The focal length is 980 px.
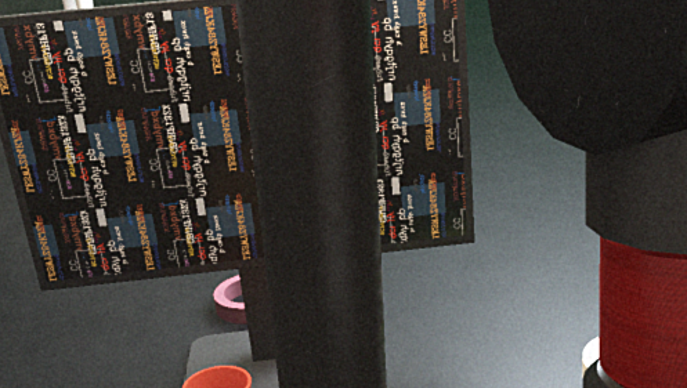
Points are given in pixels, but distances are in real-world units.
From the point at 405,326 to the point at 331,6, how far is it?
0.88m

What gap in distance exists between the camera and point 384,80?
1066 millimetres

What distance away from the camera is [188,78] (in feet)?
3.46

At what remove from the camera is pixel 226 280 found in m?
1.38

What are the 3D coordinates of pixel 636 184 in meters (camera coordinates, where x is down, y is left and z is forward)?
(-0.003, -0.077, 0.257)

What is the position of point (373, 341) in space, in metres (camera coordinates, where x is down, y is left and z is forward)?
(0.079, -0.016, 0.523)

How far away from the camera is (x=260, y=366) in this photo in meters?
1.19

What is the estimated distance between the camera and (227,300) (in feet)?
4.35

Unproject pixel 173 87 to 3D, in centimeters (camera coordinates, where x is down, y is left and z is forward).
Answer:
(-11.2, 17.9, 105.7)

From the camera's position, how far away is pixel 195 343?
1258 mm

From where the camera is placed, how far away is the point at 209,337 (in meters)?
1.27

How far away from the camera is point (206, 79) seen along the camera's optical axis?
105.6cm

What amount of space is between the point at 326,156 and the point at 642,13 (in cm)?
24.9

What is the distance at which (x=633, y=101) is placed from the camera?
23.5cm
